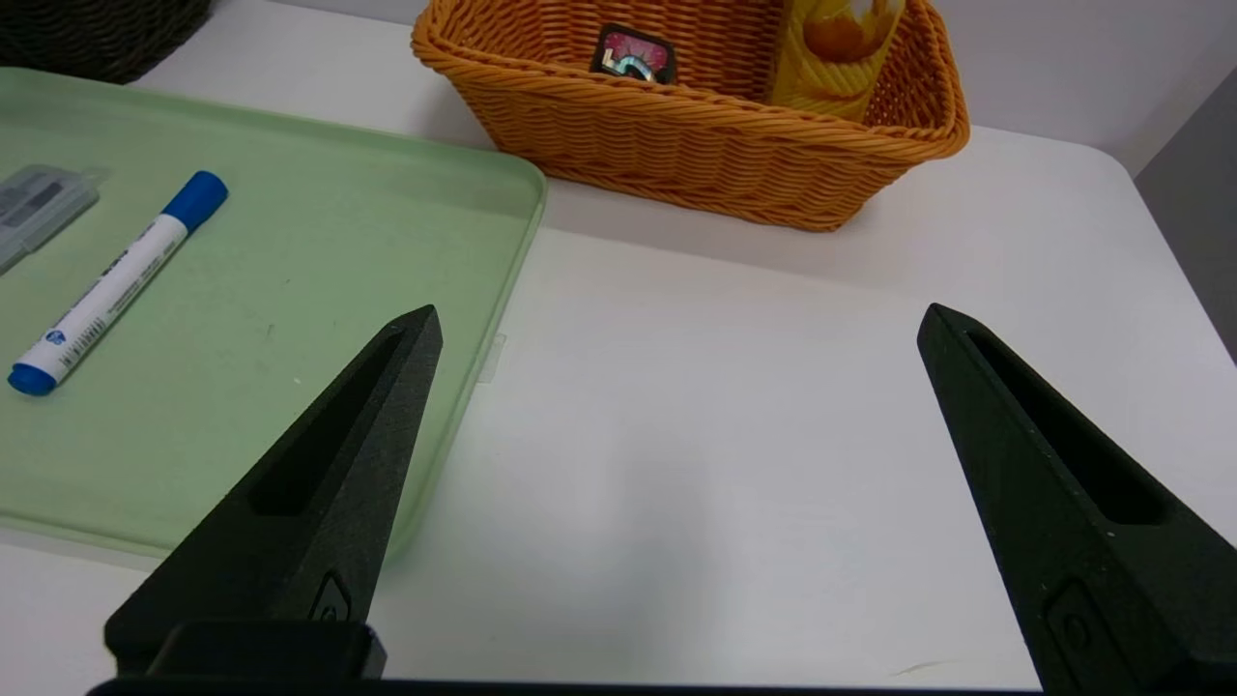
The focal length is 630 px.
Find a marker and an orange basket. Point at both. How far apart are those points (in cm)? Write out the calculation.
Marker: at (41, 368), depth ≈ 26.2 cm
Orange basket: at (684, 143), depth ≈ 33.6 cm
Gap in the image plane ≈ 30.3 cm
Depth gap = 33.6 - 26.2 = 7.4 cm
Distance = √(gap in the image plane² + depth gap²) = √(30.3² + 7.4²) = 31.2 cm
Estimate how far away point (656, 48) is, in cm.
32.7
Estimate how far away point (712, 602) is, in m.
0.244
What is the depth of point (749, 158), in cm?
33.7
